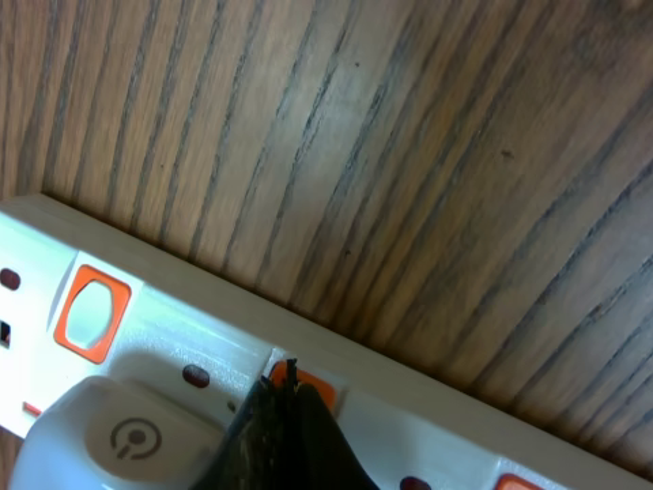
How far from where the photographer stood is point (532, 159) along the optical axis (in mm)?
93

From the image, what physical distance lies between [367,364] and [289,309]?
0.025 m

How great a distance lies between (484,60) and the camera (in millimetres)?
89

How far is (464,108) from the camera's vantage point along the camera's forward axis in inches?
3.65

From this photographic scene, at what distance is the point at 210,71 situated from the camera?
0.101m

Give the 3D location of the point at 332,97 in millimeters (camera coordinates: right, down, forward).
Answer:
(1, -32, 97)

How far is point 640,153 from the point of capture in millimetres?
89

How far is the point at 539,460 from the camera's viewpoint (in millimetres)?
99

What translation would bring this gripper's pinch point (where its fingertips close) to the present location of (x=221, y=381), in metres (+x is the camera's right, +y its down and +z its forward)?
(-0.017, -0.003, 0.006)

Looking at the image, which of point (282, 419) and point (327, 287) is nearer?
point (282, 419)

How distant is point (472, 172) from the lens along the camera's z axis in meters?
0.096

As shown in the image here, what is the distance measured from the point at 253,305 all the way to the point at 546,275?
0.068m

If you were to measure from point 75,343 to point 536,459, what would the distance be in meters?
0.110

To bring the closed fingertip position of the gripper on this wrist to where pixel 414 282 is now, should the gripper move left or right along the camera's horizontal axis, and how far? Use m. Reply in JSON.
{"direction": "right", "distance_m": 0.028}

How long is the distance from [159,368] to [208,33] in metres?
0.078

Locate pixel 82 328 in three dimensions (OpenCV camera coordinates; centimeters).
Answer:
(-6.0, 2.1, 10.4)

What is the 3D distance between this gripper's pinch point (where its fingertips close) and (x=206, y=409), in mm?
21

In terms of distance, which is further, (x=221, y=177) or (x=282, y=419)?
(x=221, y=177)

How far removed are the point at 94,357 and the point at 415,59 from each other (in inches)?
3.97

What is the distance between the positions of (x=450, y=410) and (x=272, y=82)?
0.278 feet

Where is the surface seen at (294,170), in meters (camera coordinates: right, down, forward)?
(-0.008, -0.018, 0.104)

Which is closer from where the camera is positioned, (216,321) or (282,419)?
(282,419)

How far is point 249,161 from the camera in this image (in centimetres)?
10.6

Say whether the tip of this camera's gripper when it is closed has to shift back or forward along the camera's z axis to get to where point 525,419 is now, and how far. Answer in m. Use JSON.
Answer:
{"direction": "forward", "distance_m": 0.018}

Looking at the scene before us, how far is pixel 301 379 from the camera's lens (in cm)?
9.9
